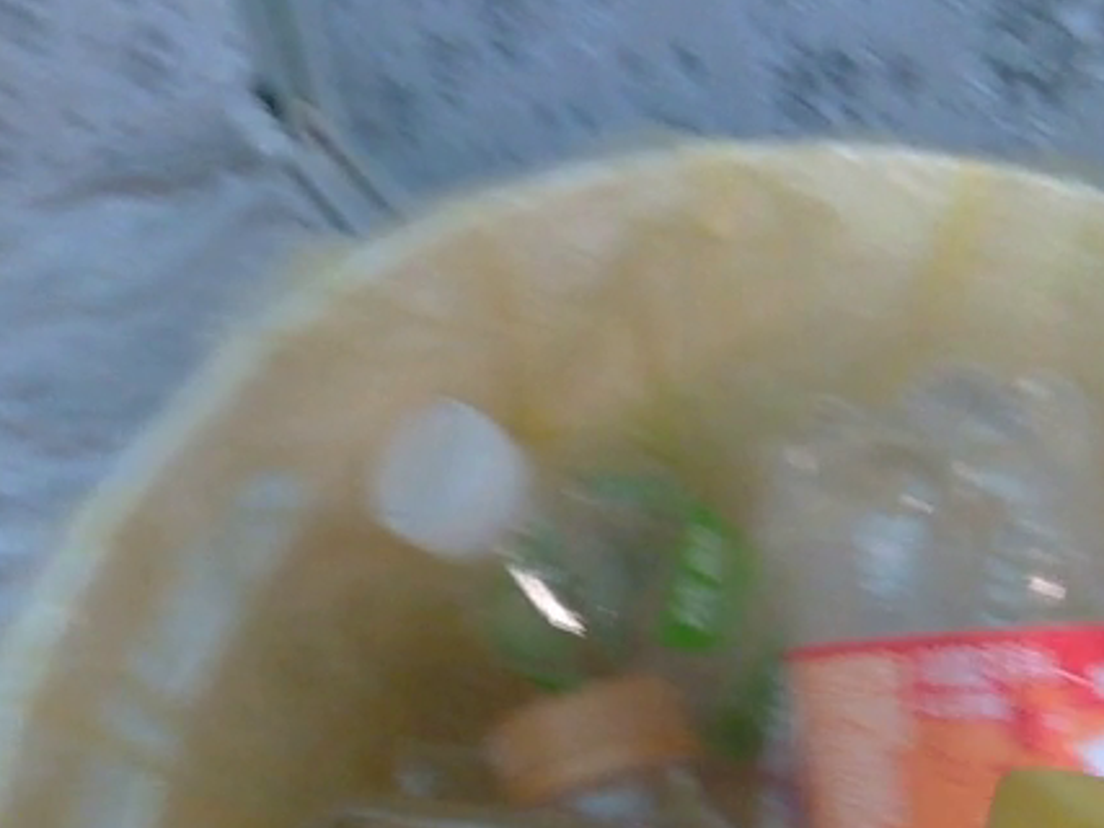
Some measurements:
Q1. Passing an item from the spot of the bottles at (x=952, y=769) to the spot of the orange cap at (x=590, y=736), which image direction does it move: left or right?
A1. left

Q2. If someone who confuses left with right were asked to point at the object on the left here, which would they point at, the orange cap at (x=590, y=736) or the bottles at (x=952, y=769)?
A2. the bottles

